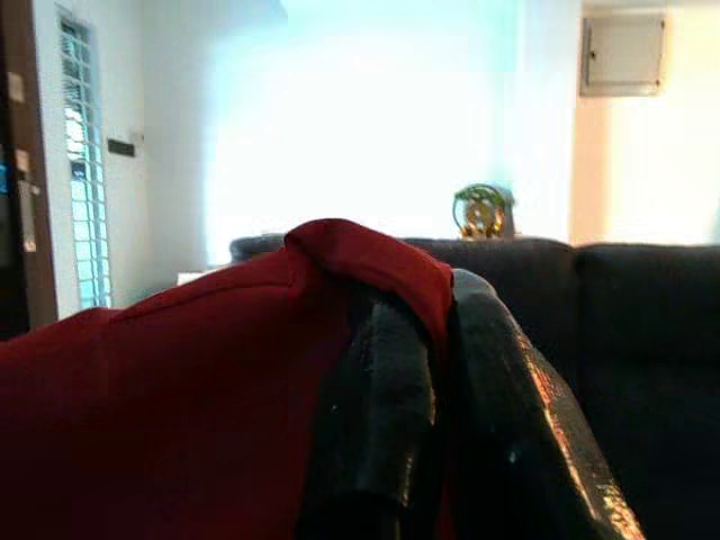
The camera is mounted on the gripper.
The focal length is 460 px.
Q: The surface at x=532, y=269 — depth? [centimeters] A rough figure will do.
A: 81 cm or so.
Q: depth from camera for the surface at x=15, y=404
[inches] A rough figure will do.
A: That's 4 in.
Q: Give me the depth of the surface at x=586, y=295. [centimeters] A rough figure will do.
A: Looks like 81 cm.
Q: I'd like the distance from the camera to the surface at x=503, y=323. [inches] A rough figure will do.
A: It's about 3 in away.
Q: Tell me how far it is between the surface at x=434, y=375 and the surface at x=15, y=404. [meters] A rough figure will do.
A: About 0.09 m.
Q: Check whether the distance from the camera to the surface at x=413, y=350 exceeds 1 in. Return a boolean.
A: True
